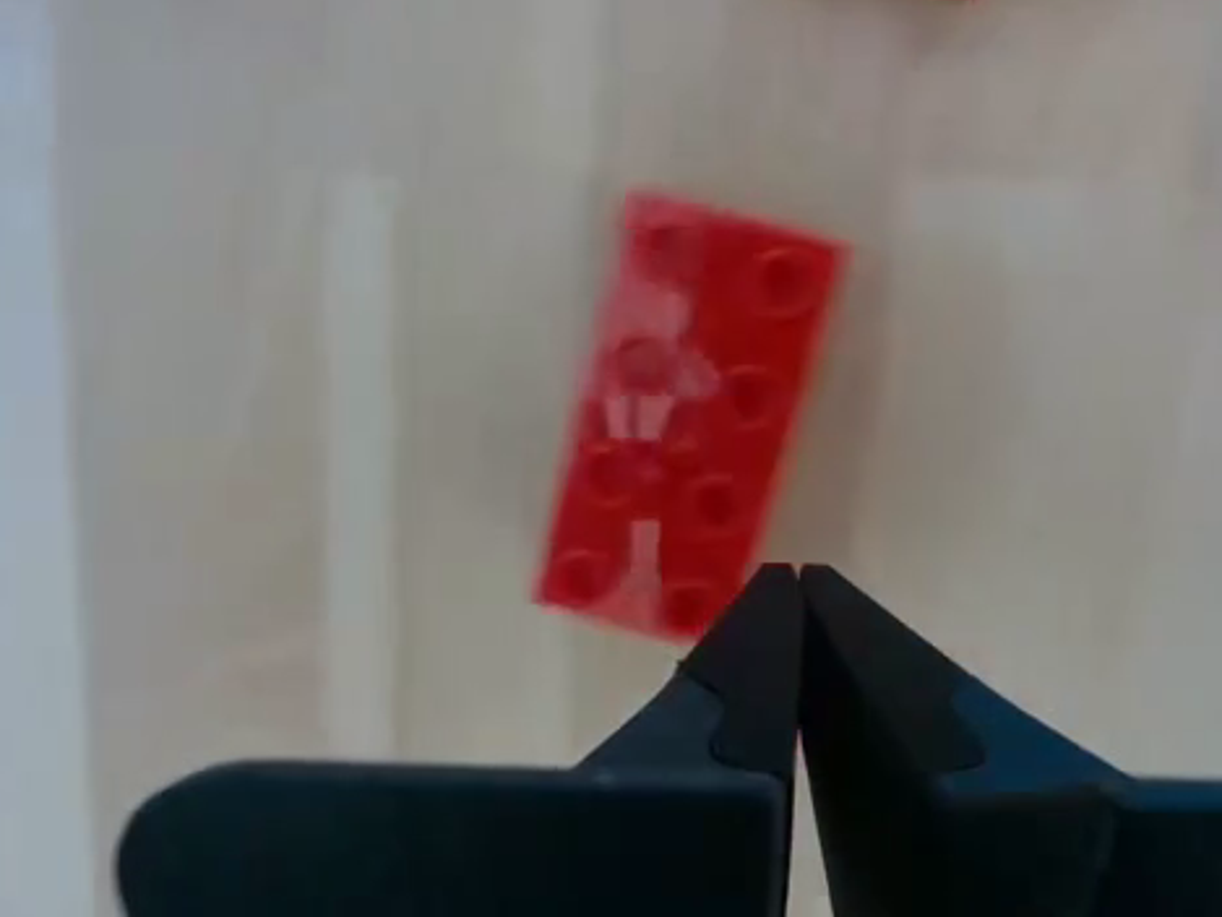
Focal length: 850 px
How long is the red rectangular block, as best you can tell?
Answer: 6.0 centimetres.
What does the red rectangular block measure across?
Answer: Maybe 2.9 centimetres.
